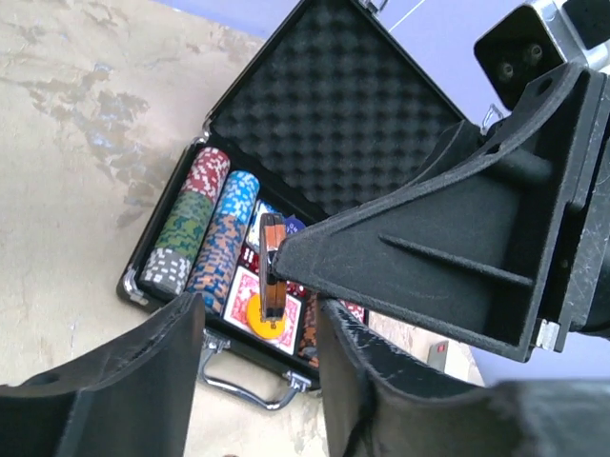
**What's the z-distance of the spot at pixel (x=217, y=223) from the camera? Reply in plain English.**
Along the camera's viewing axis, the spot at pixel (x=217, y=223) is 42.0 centimeters out.

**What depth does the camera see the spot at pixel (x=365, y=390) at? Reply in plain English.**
Along the camera's viewing axis, the spot at pixel (x=365, y=390) is 6.7 centimeters out.

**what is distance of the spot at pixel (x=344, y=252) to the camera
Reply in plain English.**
Seen from the camera, the spot at pixel (x=344, y=252) lies at a depth of 13.4 centimeters.

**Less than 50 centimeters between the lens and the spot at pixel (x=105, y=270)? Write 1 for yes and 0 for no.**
1

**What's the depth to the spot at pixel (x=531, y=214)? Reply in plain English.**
Seen from the camera, the spot at pixel (x=531, y=214) lies at a depth of 14.0 centimeters.

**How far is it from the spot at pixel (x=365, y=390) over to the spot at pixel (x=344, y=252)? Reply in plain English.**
Straight-line distance, the spot at pixel (x=365, y=390) to the spot at pixel (x=344, y=252): 6.9 centimeters.

